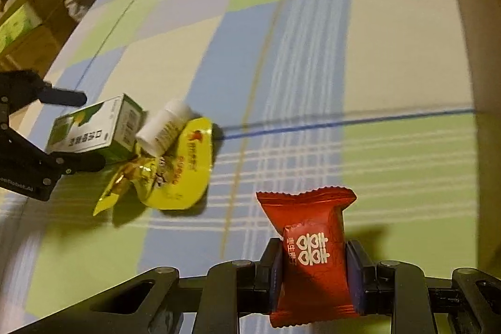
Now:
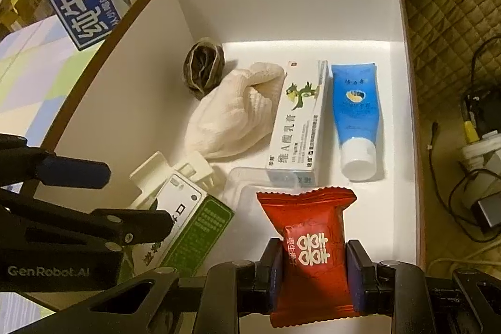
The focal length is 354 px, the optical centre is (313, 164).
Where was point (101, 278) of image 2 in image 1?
on the gripper
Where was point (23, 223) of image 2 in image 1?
on the gripper
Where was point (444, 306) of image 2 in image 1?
on the gripper
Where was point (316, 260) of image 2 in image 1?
moved
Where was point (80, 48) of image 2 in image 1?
out of view
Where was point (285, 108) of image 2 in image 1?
out of view
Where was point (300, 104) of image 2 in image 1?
out of view
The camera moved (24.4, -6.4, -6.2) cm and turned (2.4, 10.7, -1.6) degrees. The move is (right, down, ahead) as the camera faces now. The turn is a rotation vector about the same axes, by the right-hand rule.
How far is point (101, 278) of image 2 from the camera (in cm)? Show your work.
Same point in image 1: it moves with the camera, so can't triangulate
Depth ≈ 11.6 cm
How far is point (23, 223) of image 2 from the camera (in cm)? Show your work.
Same point in image 1: it moves with the camera, so can't triangulate
Depth ≈ 9.6 cm
